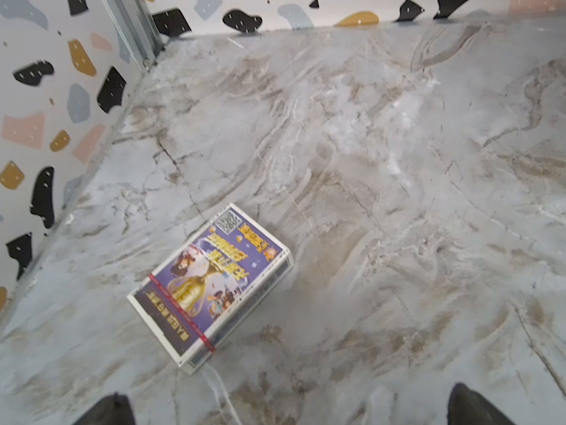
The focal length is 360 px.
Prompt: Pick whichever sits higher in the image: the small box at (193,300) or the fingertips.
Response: The small box at (193,300) is higher in the image.

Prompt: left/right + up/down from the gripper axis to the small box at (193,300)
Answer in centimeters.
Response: Move 5.8 cm to the left and 5.3 cm down.

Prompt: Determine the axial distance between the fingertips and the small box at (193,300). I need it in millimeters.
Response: 103 mm ahead.

